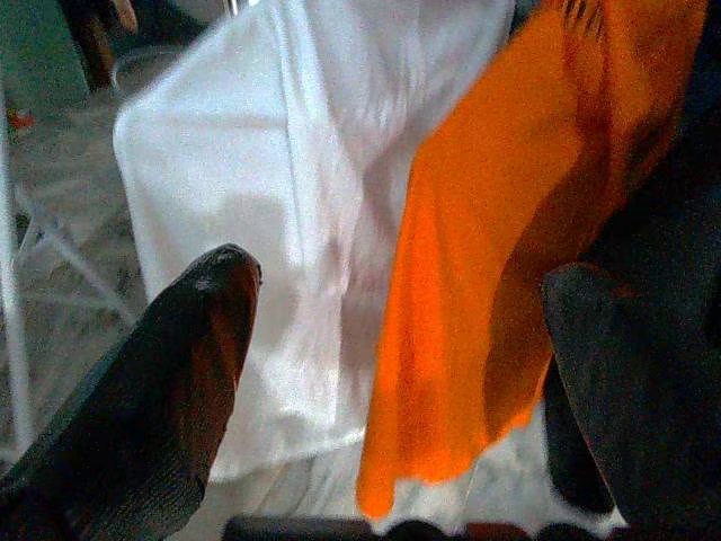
<question>Between pixel (655, 369) and pixel (335, 491), what's the distance?
A) 163.5 cm B) 77.2 cm C) 346.3 cm D) 36.4 cm</question>
<answer>B</answer>
<question>Tell me the distance from the viewpoint to pixel (359, 237).
A) 30.3 cm B) 42.7 cm</question>
<answer>B</answer>
<question>How far into the scene is pixel (381, 179), counting from the camera?
A) 40.6 cm B) 22.7 cm</question>
<answer>A</answer>
<question>What's the depth of pixel (174, 333) in this frame?
A) 6.6 cm B) 3.3 cm C) 4.7 cm</question>
<answer>A</answer>
<question>What depth does the camera see pixel (335, 491) at?
A) 26.7 cm B) 124.5 cm C) 44.6 cm D) 74.5 cm</question>
<answer>D</answer>
<question>Can you measure pixel (167, 511) to pixel (179, 369)? (Unit: cm)</question>
<answer>2.1 cm</answer>
<question>Measure pixel (381, 179) to pixel (174, 333), straight line.
A) 17.4 cm B) 35.4 cm</question>
<answer>B</answer>
